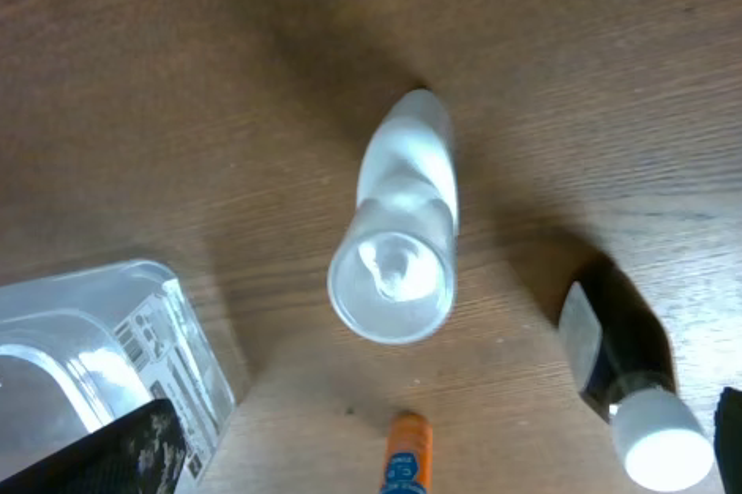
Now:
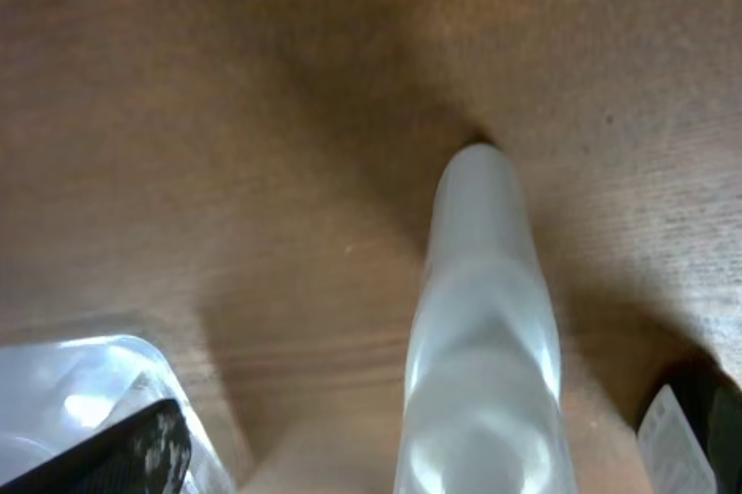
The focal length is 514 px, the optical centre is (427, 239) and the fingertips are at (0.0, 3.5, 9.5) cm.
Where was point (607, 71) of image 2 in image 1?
[508, 34]
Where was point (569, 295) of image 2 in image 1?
[494, 213]
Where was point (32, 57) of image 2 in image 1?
[83, 34]
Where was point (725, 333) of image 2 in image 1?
[620, 241]
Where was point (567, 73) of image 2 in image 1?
[480, 36]
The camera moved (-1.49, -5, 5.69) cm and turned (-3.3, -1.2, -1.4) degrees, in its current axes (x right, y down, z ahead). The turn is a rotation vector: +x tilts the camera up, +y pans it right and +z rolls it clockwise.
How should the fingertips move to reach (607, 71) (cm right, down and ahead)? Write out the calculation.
Match in image 1: (508, 34)
Lens distortion: small
Without the rotation = (508, 34) rotated by (3.3, 1.2, 1.4) degrees = (527, 0)
Shift in x = 527 - 607 = -80 px
Pixels from centre = 527 - 427 = 100 px
Depth = (focal length * move right - pixels from centre * move ahead) / shift = (514 * (-1.49) - 100 * 5.69) / (-80) = (-765.86 - 569) / (-80) = -1334.86 / (-80) = 16.7 cm
Right of the camera = (x - centre x) * depth / focal length = (607 - 427) * 16.7 / 514 = 5.8 cm
Down from the camera = (y - centre y) * depth / focal length = (71 - 239) * 16.7 / 514 = -5.5 cm
From the fingertips = (right, down, depth) - fingertips = (5.8, -5.5, 16.7) - (0.0, 3.5, 9.5) = (5.8, -9.0, 7.2) cm
Would closing now pinch that exact spot? no
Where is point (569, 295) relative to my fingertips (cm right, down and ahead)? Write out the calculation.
Match in image 1: (494, 213)
Lens distortion: small
Without the rotation = (494, 213) rotated by (3.3, 1.2, 1.4) degrees = (506, 185)
Shift in y = 185 - 295 = -110 px
Pixels from centre = 185 - 239 = -54 px
Depth = (focal length * move down - pixels from centre * move ahead) / shift = (514 * (-5) - (-54) * 5.69) / (-110) = (-2570 - (-307.26)) / (-110) = -2262.74 / (-110) = 20.6 cm
Right of the camera = (x - centre x) * depth / focal length = (569 - 427) * 20.6 / 514 = 5.7 cm
Down from the camera = (y - centre y) * depth / focal length = (295 - 239) * 20.6 / 514 = 2.2 cm
From the fingertips = (right, down, depth) - fingertips = (5.7, 2.2, 20.6) - (0.0, 3.5, 9.5) = (5.7, -1.3, 11.1) cm
Would closing now pinch that exact spot? no
